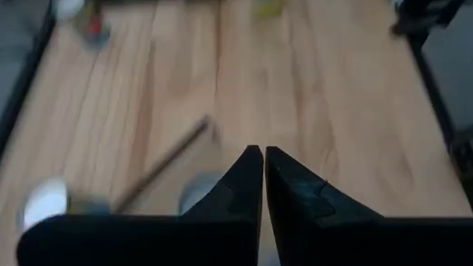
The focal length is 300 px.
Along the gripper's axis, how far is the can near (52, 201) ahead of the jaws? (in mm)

202 mm

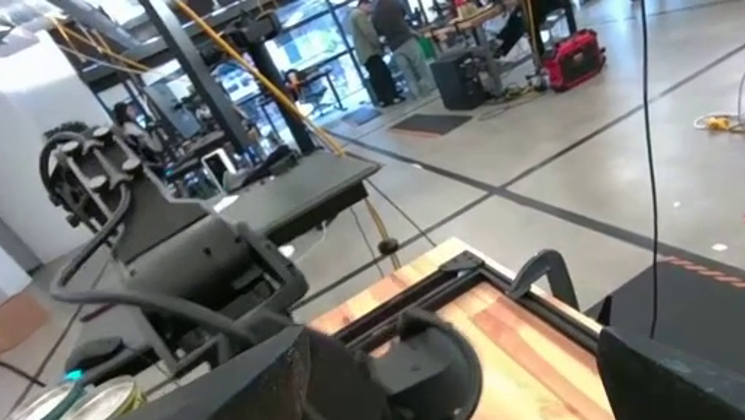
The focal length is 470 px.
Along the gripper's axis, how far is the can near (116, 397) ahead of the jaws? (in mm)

218 mm

